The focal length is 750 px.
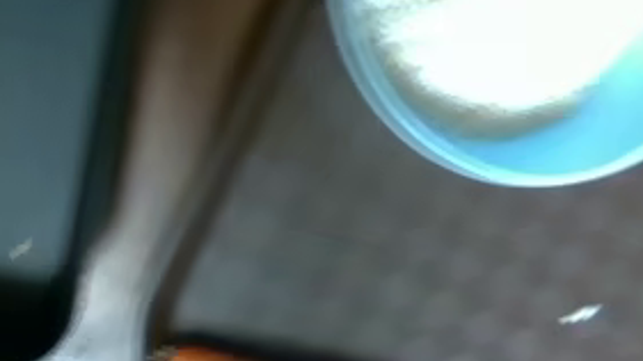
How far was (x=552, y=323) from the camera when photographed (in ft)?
0.894

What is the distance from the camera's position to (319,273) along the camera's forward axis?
0.823 feet

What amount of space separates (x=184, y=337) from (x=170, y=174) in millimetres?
54

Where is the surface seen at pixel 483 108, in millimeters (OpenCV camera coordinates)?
(49, -22, 234)

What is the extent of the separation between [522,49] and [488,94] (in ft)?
0.060

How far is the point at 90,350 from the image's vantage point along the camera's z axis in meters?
0.241

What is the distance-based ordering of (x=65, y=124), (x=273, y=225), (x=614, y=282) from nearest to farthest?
1. (x=65, y=124)
2. (x=273, y=225)
3. (x=614, y=282)

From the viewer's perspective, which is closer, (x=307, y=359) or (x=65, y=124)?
(x=65, y=124)

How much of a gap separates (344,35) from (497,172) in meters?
0.060

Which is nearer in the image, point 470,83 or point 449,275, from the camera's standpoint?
point 470,83

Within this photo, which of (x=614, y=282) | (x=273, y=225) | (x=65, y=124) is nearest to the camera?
(x=65, y=124)

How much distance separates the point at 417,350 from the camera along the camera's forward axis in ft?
0.863

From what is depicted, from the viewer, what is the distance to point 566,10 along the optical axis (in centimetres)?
24.2

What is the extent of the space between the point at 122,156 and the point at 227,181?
0.035m

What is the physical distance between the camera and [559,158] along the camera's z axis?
226mm

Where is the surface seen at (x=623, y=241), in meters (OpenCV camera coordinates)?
(0.105, 0.022, 0.274)

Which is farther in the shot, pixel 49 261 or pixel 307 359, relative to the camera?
pixel 307 359

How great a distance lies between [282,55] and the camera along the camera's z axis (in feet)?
0.778

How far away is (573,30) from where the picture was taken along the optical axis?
243 mm

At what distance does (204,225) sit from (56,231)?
47 millimetres

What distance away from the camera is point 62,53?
0.221 meters

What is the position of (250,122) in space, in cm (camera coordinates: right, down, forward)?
(-2.3, -1.8, 23.7)

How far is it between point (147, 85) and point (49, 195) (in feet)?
0.153
